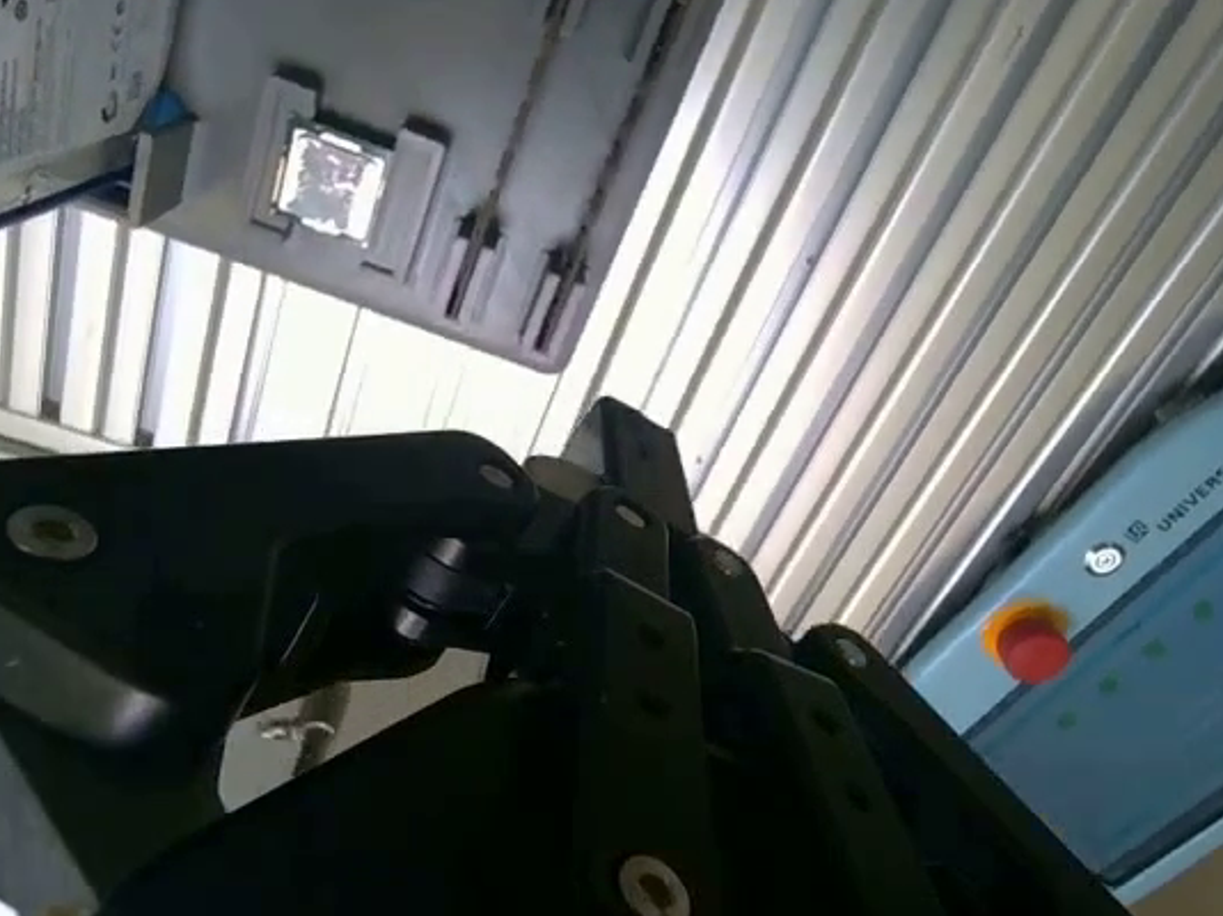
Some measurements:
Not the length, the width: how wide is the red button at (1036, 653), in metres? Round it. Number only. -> 0.03
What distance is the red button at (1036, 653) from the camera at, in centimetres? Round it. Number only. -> 40
